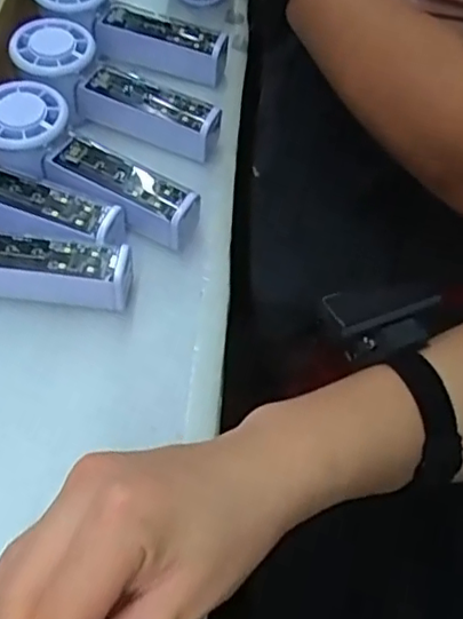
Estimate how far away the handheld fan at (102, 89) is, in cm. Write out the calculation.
Edge pixels: (13, 33), (211, 151)
Real size: about 16.5 cm
Size in pixels = sqrt((211 - 13)^2 + (151 - 33)^2) = 230 px
Focal length: about 680 px
Distance from the camera = focal length * real size / size in pixels = 680 * 16.5 / 230 = 48.8 cm
